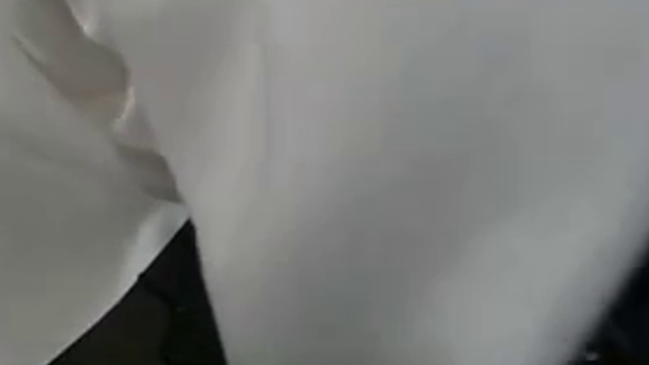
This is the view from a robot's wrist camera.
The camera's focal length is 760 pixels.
estimated depth of the spot at pixel (x=203, y=340) = 6cm
the spot at pixel (x=140, y=321) observed depth = 6cm
estimated depth of the spot at pixel (x=201, y=303) = 7cm
depth of the spot at pixel (x=194, y=296) = 7cm
